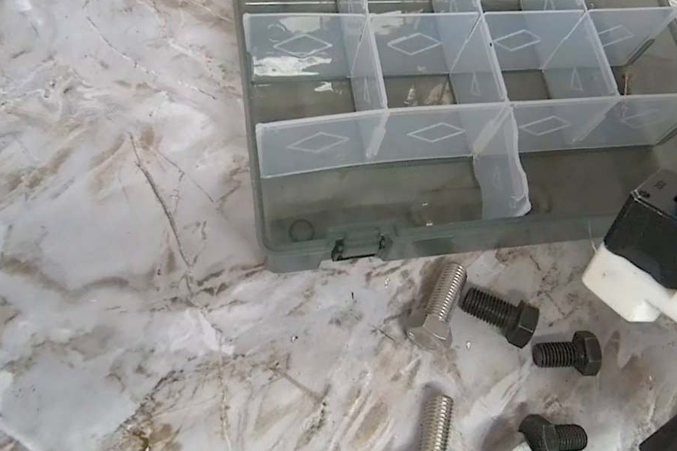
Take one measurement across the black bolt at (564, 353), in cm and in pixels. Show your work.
True span ≈ 3.8 cm
Edge pixels: (532, 353), (601, 353)
Apparent span = 601 - 532 = 69 px
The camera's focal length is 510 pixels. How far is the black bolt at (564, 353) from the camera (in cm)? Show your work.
Distance from the camera = focal length * true span / apparent span = 510 * 3.8 / 69 = 28.1 cm
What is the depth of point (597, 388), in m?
0.31
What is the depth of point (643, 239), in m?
0.19
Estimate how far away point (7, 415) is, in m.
0.26
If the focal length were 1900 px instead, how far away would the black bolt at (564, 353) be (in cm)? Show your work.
Distance from the camera = focal length * true span / apparent span = 1900 * 3.8 / 69 = 104.6 cm
